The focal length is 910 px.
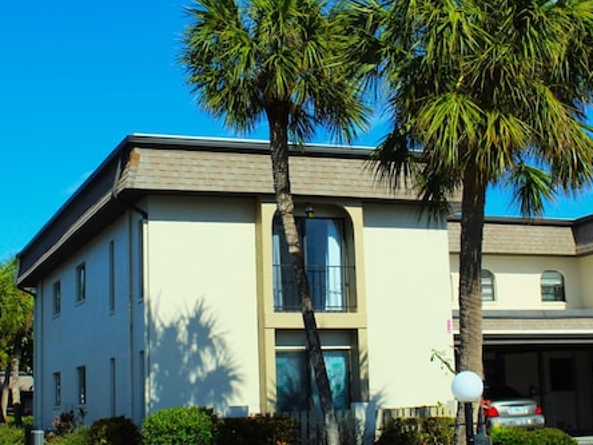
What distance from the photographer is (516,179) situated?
14.3 meters

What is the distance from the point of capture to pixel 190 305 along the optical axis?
18.1m

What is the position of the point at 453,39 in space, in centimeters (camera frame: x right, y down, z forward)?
(204, -238, 1200)

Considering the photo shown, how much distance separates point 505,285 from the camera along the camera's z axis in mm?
29023

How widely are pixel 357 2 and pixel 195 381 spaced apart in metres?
8.40

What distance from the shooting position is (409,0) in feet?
41.1

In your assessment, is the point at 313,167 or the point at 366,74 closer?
the point at 366,74

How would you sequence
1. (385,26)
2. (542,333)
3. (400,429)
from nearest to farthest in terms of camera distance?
(385,26) < (400,429) < (542,333)

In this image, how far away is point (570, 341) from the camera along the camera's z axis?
24472mm

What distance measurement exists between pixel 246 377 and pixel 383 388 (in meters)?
3.15

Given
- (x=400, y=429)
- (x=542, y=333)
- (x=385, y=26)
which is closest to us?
(x=385, y=26)

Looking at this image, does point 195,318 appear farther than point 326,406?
Yes

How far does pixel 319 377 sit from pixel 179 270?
207 inches

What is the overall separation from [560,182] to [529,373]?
57.0 feet

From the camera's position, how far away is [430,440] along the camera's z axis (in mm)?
17732

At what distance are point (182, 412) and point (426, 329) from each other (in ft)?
20.6

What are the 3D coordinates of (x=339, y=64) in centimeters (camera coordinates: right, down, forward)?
(62, -227, 1319)

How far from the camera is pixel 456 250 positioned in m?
27.4

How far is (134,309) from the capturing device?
18.7 metres

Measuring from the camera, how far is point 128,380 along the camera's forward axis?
1876 centimetres

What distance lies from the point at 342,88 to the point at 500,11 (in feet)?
8.83

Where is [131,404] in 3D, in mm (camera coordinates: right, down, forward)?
(-3396, 3740, 18611)

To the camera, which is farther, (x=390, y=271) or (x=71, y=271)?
(x=71, y=271)
